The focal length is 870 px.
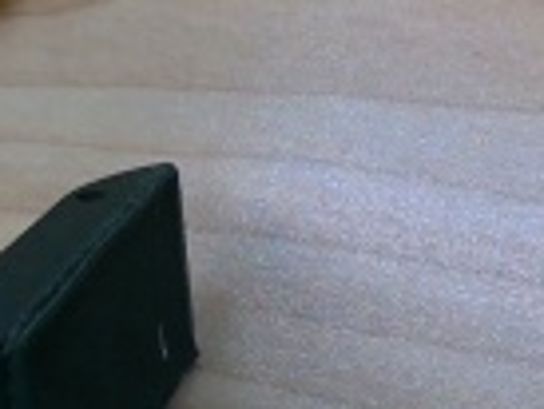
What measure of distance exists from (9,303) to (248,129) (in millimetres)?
55

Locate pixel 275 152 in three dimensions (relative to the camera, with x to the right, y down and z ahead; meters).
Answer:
(0.001, -0.007, 0.116)

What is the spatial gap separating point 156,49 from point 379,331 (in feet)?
0.17

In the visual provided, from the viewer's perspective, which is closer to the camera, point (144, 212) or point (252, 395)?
point (144, 212)

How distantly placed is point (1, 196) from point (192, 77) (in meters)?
0.03

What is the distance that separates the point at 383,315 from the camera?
0.341 feet

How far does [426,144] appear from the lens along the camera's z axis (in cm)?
11.3

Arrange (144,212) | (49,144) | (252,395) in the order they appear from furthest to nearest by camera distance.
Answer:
(49,144) → (252,395) → (144,212)

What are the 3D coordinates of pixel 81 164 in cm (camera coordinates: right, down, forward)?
(-2.4, -0.5, 12.1)

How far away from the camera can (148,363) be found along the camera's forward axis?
3.26 inches

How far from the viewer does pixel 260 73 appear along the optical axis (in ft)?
0.40

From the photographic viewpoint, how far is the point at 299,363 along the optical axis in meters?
0.10

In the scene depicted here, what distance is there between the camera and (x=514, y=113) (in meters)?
0.11

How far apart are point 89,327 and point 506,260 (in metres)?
0.05

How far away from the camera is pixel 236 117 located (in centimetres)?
12.0

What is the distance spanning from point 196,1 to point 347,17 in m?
0.02

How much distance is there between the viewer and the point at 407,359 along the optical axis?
0.332ft

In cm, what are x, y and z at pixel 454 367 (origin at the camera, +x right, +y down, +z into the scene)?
(2.1, 1.9, 10.0)

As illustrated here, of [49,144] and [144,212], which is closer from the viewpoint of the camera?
[144,212]

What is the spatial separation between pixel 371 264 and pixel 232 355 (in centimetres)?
2.0

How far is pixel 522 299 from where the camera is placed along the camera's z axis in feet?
0.33

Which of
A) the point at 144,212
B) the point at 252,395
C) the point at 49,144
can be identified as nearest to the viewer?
the point at 144,212
